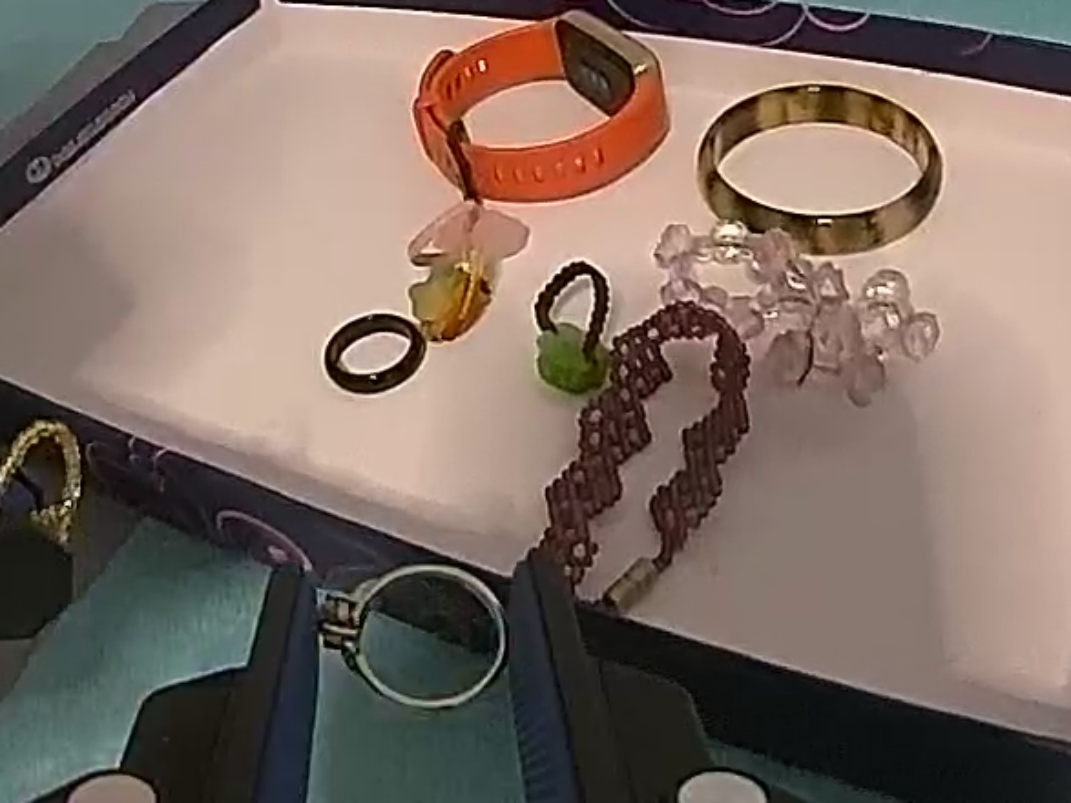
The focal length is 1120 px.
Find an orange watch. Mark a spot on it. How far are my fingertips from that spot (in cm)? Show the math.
Where the fingertips would meet: at (415, 627), depth ~ 12.9 cm
Orange watch: at (566, 48), depth ~ 31.1 cm
Ahead = object depth - fingertip depth = 31.1 - 12.9 = 18.2 cm
Right of the fingertips ~ 4.5 cm
Down from the fingertips ~ -11.4 cm
Straight-line distance = sqrt(ahead**2 + right**2 + down**2) = sqrt(18.2**2 + 4.5**2 + (-11.4)**2) = 21.9 cm
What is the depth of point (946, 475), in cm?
19.6
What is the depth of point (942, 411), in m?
0.206
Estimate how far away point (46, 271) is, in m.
0.301
